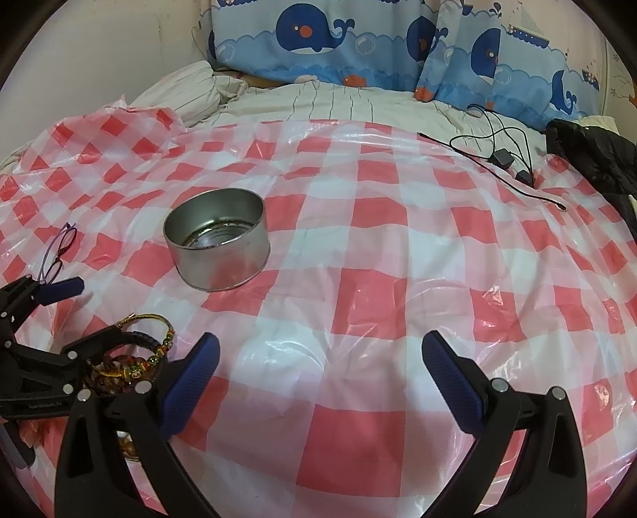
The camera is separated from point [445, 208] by 0.245 m.
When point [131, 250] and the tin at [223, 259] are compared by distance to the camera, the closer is the tin at [223, 259].
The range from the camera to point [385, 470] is 0.098 m.
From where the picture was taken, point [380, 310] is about 0.175 m away.
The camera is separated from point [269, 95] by 0.648 m.
